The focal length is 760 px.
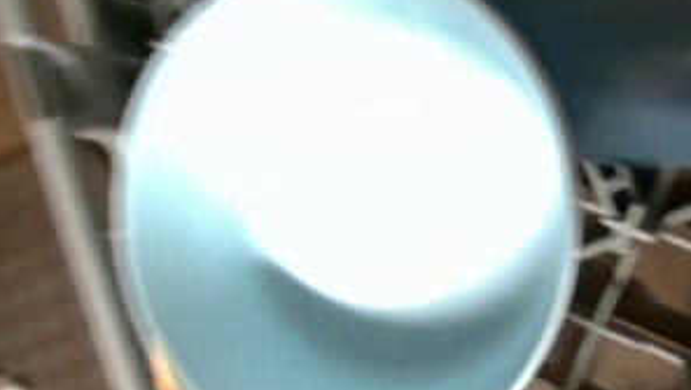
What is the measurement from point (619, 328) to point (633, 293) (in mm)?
15

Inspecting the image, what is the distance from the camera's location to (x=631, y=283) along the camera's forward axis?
0.890 feet

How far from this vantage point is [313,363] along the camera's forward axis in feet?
0.67

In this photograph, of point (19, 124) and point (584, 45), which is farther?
point (19, 124)

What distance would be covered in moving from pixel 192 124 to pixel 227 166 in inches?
0.59

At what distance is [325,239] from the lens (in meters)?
0.21

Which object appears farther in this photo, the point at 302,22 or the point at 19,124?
the point at 19,124

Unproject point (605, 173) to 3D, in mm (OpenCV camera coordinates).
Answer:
(92, -7, 267)

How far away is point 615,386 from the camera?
0.27 metres

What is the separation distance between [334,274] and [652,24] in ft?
0.33

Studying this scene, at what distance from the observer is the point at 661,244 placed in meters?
0.27

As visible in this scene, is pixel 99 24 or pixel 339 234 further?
pixel 99 24

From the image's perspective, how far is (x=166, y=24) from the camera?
34.0cm

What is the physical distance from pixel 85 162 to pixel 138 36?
0.09 m

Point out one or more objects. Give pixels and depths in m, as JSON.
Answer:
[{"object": "bowl", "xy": [344, 202], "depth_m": 0.206}]

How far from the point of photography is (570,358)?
27.8 cm

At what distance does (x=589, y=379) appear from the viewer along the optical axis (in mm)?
274

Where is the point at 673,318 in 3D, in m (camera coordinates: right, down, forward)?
(0.116, 0.044, 0.266)
